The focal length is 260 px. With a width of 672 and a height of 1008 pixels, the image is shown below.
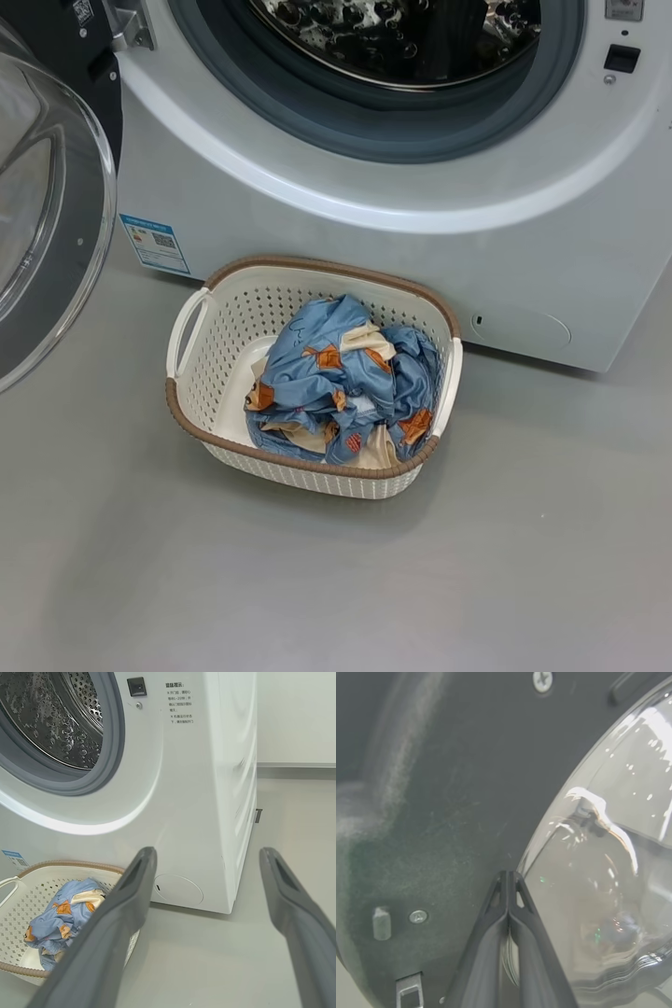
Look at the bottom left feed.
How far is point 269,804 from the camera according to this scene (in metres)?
0.849

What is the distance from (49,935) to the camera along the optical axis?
0.503m

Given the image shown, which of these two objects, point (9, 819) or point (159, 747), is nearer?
point (159, 747)

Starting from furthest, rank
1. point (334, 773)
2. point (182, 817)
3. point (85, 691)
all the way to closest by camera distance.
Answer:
point (334, 773) → point (85, 691) → point (182, 817)

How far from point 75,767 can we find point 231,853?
1.068 feet

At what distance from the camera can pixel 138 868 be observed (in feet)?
0.307

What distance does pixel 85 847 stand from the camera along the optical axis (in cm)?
54.6

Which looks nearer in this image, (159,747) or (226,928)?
(159,747)

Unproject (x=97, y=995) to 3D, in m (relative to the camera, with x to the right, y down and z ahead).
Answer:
(-0.015, 0.033, 0.058)

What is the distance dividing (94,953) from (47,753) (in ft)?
1.795

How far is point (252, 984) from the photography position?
451mm

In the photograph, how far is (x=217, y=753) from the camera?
1.078ft

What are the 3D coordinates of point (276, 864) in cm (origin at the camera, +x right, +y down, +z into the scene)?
(3.9, 0.9, 9.3)

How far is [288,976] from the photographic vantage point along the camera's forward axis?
1.464 feet

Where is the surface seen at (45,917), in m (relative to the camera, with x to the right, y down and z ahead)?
(-0.223, 0.141, 0.514)

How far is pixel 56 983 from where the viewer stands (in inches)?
2.31

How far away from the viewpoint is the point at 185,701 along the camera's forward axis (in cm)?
28.8

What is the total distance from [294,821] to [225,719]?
0.523 metres

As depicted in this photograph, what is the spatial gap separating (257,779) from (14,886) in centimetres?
84.4

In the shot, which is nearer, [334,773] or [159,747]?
[159,747]

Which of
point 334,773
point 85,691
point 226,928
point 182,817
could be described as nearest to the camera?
point 182,817

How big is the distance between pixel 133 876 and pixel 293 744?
3.080ft

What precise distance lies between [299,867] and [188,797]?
407 mm
